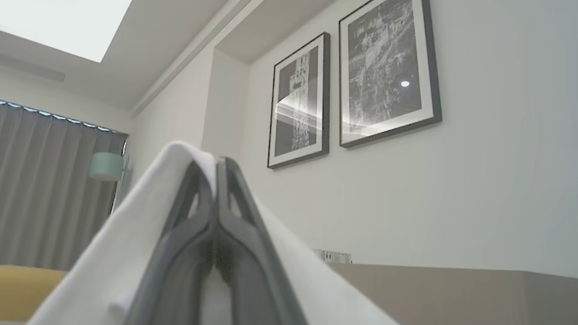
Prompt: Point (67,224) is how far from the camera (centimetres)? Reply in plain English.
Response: The camera is separated from point (67,224) by 325.2 cm.

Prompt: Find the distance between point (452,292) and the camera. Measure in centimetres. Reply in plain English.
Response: The z-distance from the camera to point (452,292) is 87.2 cm.

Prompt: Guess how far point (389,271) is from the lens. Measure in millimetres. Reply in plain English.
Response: Looking through the camera, point (389,271) is about 997 mm away.

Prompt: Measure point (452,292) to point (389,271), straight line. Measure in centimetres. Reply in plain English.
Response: The 3D distance between point (452,292) and point (389,271) comes to 15.6 cm.

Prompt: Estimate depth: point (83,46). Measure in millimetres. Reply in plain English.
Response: Point (83,46) is at a depth of 2770 mm.

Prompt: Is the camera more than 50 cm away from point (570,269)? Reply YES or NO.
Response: YES

